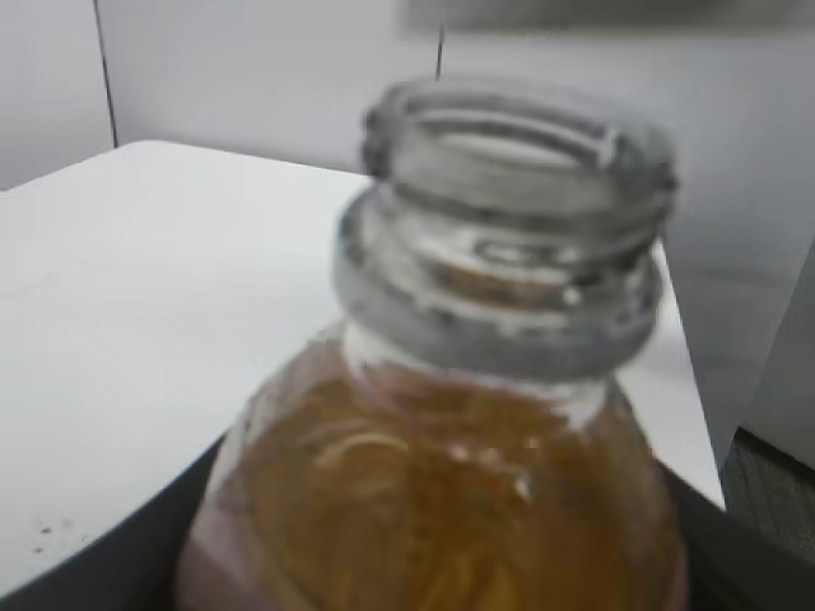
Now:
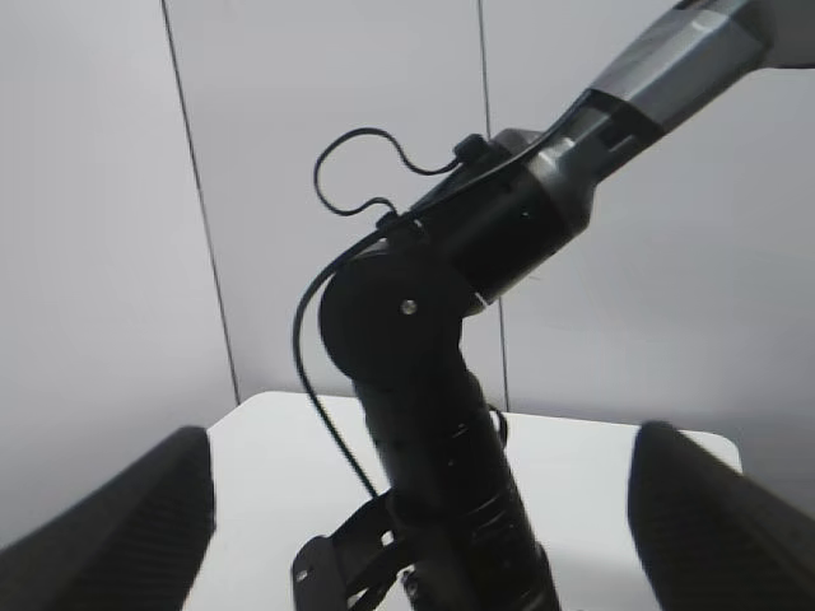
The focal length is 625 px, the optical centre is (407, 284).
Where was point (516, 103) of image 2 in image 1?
out of view
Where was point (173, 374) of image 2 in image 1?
[30, 94]
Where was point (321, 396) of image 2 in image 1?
[215, 151]
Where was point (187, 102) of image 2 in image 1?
out of view
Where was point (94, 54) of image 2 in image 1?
out of view
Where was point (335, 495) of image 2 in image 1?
[227, 234]
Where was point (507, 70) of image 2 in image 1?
out of view
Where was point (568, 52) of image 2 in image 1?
out of view
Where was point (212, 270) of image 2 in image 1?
out of view
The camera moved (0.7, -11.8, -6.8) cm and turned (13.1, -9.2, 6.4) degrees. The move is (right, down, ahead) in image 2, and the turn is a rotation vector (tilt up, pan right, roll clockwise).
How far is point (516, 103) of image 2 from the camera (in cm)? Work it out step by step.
Match in image 1: out of view, so can't triangulate
Estimated depth ~ 65.8 cm
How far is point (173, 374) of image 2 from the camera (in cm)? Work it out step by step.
Match in image 1: (30, 94)
Lens distortion: small
Corrected for the turn = (30, 94) rotated by (-13.1, 9.2, -6.4) degrees = (157, 284)
Parallax in y = 284 - 374 = -90 px
Pixels from centre = 284 - 284 = 0 px
Depth = (focal length * move down - pixels from centre * move ahead) / parallax = (625 * (-11.8) - 0 * (-6.8)) / (-90) = (-7375 - 0) / (-90) = -7375 / (-90) = 81.9 cm
